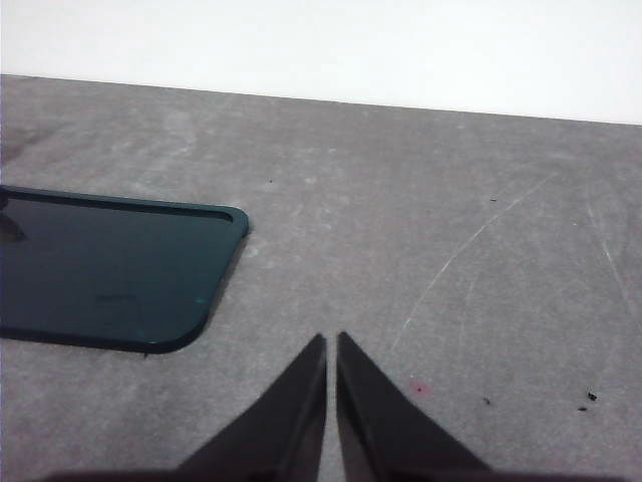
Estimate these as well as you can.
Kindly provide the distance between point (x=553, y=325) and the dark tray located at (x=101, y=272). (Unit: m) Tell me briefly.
approx 0.311 m
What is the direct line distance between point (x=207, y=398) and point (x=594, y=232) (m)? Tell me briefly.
roughly 0.360 m
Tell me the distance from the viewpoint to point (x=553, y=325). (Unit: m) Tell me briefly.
The camera is 0.304 m from point (x=553, y=325).
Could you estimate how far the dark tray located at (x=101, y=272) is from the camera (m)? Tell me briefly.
0.318 m or so.
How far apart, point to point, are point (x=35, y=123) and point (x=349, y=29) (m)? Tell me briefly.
Roughly 0.419 m in a straight line.
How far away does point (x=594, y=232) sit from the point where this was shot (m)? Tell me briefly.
Roughly 0.411 m.
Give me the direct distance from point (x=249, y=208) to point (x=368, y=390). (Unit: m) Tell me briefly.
It's about 0.336 m.
